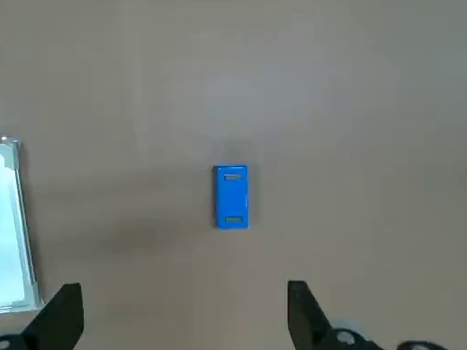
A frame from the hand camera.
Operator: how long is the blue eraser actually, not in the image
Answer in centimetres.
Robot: 11.0 cm
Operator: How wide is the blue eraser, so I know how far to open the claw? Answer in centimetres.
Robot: 5.9 cm
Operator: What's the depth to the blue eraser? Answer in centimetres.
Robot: 59.0 cm
